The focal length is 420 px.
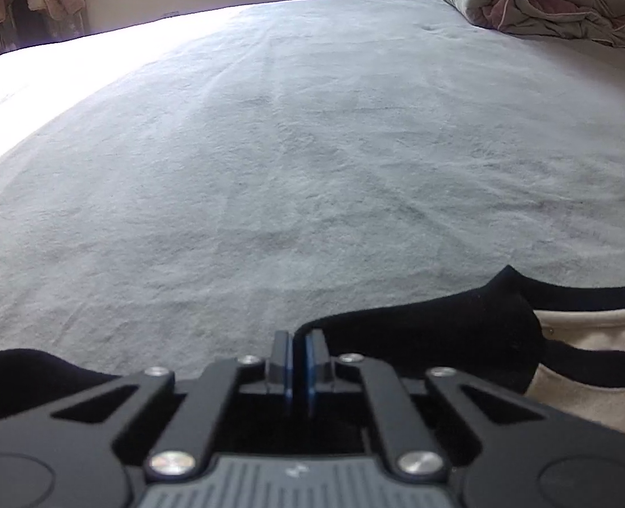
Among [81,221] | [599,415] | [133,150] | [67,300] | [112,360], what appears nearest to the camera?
[599,415]

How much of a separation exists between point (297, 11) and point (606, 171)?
84.1cm

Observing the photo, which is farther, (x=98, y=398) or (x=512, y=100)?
(x=512, y=100)

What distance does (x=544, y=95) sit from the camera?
42.5 centimetres

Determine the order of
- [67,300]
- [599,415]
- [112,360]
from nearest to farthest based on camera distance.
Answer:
[599,415] → [112,360] → [67,300]

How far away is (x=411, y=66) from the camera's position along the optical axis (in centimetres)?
51.1

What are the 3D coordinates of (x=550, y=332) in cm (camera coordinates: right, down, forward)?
(11.7, 3.9, 18.2)

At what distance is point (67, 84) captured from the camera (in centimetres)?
62.8

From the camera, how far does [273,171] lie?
0.322 meters

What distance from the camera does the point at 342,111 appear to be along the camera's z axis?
1.312 ft

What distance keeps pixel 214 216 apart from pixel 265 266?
6.5 cm

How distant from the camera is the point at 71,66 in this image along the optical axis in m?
0.745

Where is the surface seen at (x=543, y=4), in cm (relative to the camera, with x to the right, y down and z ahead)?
(46.7, -48.9, 64.3)

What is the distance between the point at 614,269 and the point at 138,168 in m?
0.377

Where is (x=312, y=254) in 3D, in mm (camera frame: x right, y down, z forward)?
(0, 1, 247)

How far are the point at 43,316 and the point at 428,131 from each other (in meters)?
0.335

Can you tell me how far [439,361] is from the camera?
0.169 meters

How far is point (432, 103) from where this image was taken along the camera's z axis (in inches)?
16.07

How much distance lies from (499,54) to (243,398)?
646 mm

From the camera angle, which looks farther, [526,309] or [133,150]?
[133,150]

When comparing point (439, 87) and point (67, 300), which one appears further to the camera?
point (439, 87)

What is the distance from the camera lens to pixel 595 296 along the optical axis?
0.199 m

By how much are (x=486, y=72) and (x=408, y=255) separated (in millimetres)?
383
